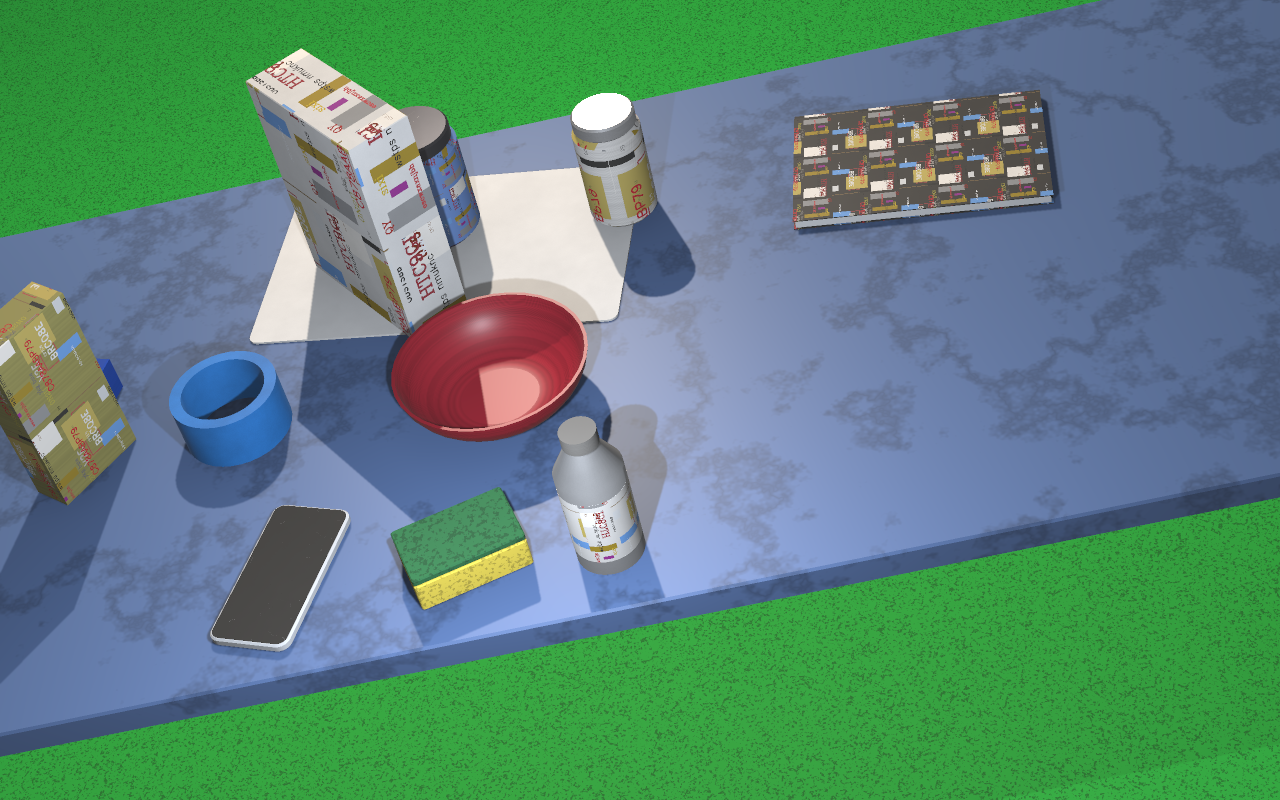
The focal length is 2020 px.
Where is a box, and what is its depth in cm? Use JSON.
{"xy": [358, 189], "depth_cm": 172.9}
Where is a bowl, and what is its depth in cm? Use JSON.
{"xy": [490, 366], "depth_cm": 179.7}
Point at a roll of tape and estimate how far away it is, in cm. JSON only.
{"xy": [240, 427], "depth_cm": 174.6}
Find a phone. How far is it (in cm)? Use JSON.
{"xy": [280, 578], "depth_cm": 165.2}
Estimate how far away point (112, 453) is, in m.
1.80
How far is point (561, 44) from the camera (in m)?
3.81
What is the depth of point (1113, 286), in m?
1.73
